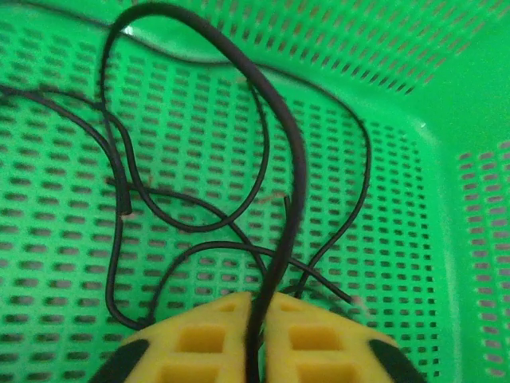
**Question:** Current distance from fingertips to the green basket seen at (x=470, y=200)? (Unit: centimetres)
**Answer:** 17.6cm

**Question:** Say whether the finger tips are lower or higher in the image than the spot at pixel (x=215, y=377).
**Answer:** higher

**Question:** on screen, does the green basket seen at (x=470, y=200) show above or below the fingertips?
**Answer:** above

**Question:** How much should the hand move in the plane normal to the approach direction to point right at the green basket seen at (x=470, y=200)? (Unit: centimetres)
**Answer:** 13.7cm right / 2.2cm down

